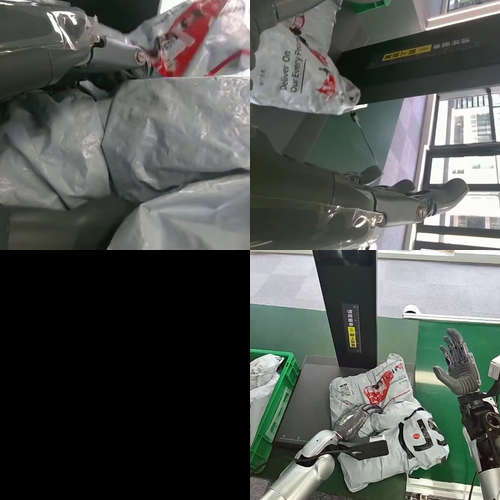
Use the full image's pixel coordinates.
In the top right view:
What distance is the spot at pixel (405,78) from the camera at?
I'd say 13.8 inches.
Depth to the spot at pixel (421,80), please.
The spot at pixel (421,80) sits about 13.5 inches away.
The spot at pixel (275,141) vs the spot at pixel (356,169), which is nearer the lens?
The spot at pixel (275,141), it seems.
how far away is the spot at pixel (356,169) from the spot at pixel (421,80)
It comes to 11.7 inches.
